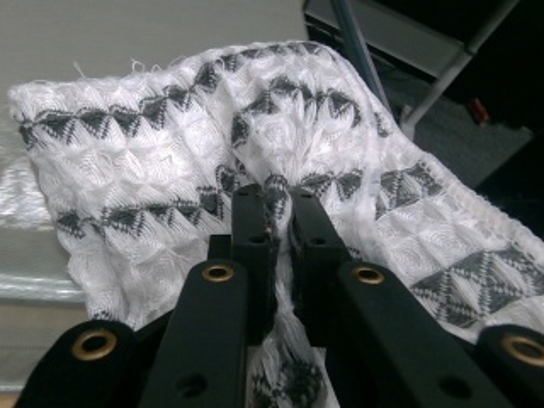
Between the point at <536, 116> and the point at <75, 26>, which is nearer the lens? The point at <75, 26> is closest.
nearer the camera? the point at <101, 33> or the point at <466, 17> That would be the point at <101, 33>.
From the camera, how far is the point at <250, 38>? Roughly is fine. Looks like 21 in.
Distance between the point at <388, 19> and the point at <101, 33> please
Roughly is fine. That's roughly 50 in.
